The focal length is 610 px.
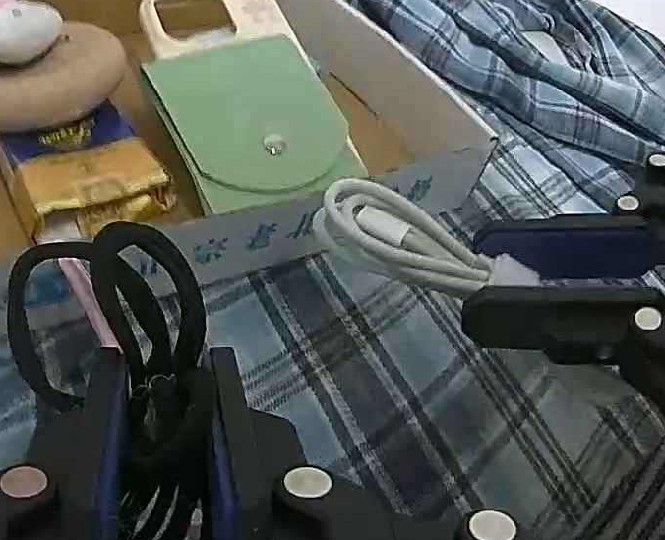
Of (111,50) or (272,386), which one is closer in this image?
(272,386)

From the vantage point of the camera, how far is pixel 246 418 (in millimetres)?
100

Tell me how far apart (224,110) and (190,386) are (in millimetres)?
146

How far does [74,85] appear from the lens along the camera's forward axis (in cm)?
20.7

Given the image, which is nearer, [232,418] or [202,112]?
[232,418]

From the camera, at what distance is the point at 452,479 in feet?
0.606

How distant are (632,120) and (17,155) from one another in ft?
1.192

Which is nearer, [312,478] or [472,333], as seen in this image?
[312,478]

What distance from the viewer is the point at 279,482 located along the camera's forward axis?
0.085 meters

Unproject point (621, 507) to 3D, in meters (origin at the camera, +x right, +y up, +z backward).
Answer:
(0.103, -0.080, -0.179)

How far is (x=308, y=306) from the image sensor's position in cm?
21.9

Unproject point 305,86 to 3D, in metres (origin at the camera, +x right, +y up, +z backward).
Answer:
(-0.010, 0.078, -0.250)

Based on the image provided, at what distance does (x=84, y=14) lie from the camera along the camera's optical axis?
0.917 ft

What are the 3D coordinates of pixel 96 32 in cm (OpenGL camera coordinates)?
(-10.0, 10.4, -23.5)

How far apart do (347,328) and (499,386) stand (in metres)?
0.061

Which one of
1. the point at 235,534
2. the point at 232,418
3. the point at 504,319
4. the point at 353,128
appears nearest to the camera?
the point at 235,534

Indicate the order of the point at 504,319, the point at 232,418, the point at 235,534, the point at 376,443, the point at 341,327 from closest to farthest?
1. the point at 235,534
2. the point at 232,418
3. the point at 504,319
4. the point at 376,443
5. the point at 341,327

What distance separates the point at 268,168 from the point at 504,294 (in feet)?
0.361

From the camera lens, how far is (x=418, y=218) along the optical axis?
0.556 feet

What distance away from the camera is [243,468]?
0.289 feet

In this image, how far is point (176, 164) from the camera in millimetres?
246

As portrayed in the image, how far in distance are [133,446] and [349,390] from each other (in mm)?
102

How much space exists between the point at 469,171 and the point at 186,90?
12.5 cm
